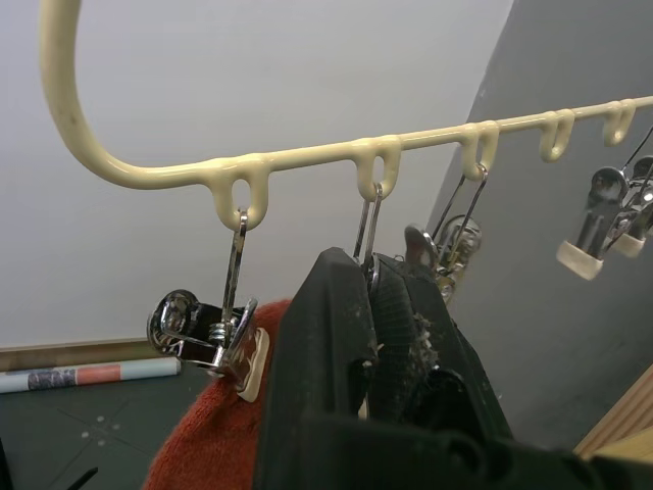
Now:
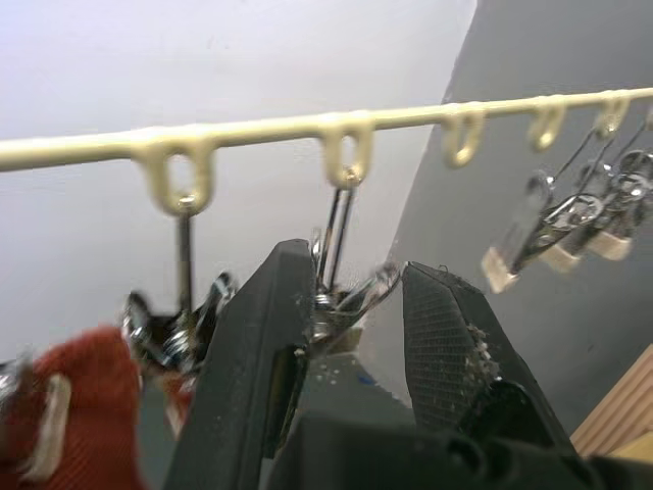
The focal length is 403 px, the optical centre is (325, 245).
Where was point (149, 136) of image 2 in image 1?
moved
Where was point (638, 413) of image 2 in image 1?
out of view
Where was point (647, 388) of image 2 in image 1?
out of view
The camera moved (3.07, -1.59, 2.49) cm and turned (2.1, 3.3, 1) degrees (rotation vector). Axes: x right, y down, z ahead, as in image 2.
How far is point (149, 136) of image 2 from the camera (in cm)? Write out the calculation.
In image 1: it moved, so can't triangulate
Estimated depth ~ 9.1 cm
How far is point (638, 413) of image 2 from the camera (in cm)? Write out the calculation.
In image 1: out of view, so can't triangulate
Estimated depth ~ 36.3 cm
